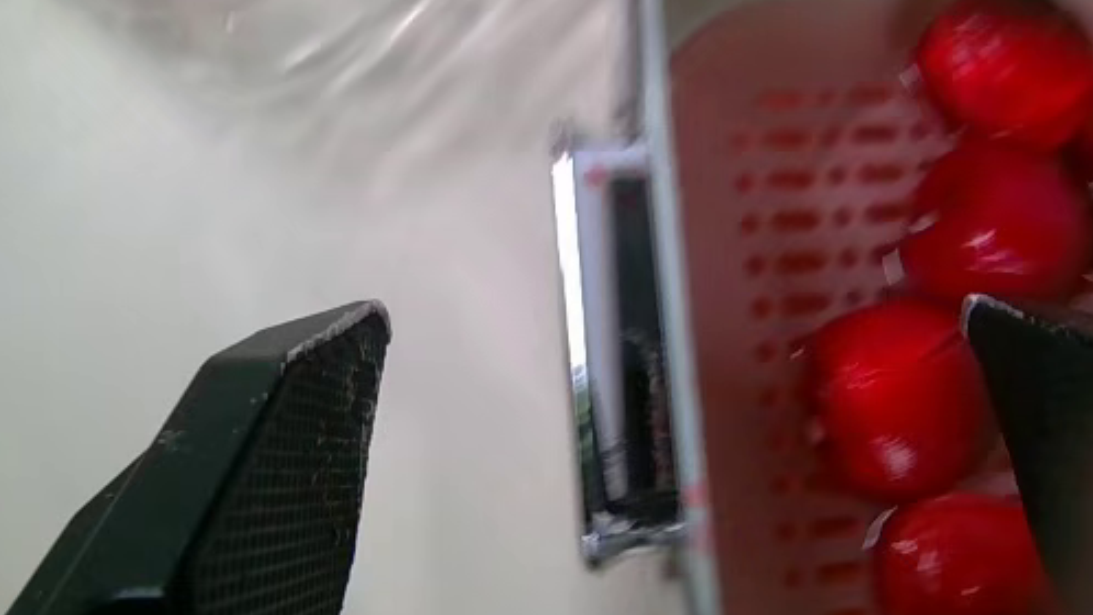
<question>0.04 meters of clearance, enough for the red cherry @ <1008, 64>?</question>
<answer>yes</answer>
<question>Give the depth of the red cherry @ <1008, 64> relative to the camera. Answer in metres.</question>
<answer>0.142</answer>
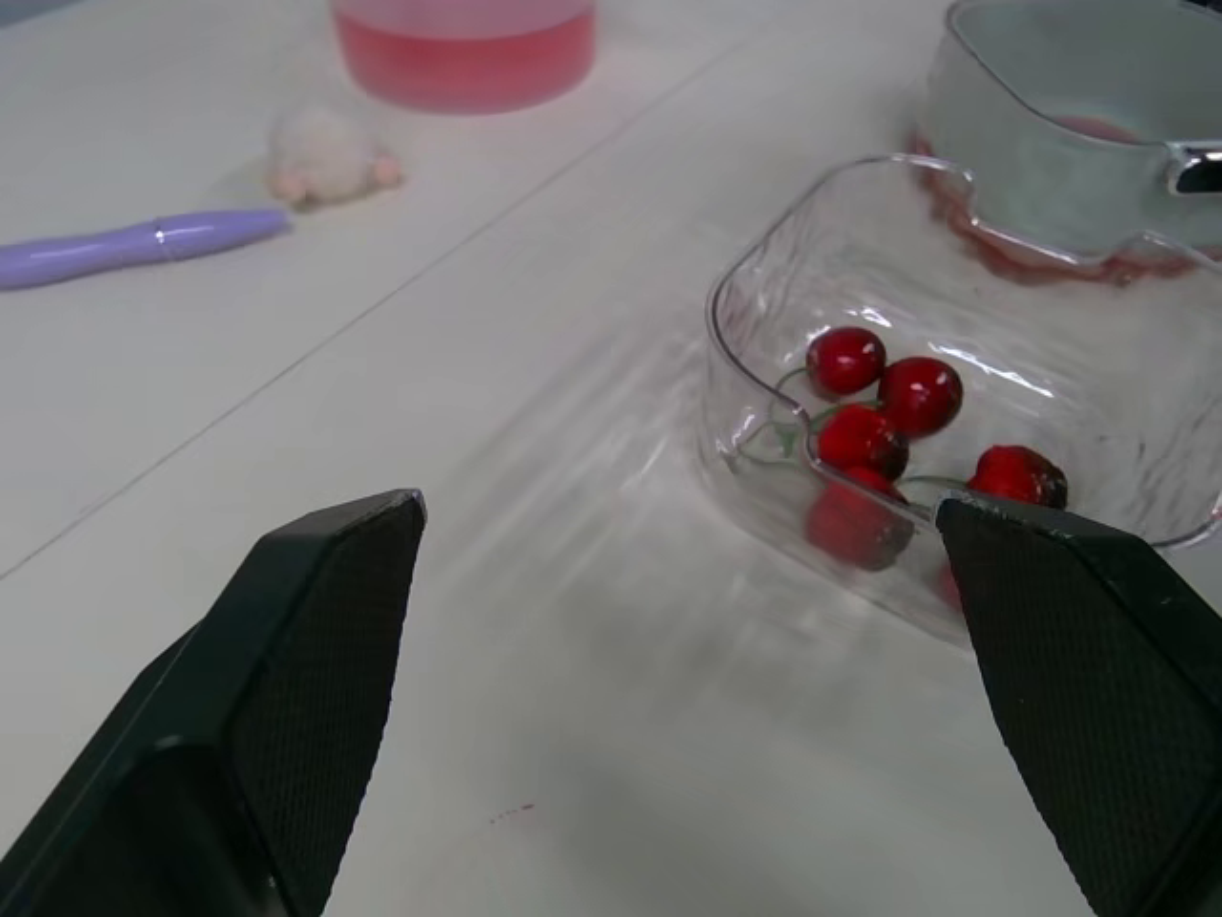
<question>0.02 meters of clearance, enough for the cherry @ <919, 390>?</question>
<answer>no</answer>
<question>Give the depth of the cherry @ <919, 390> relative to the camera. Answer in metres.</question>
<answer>0.281</answer>
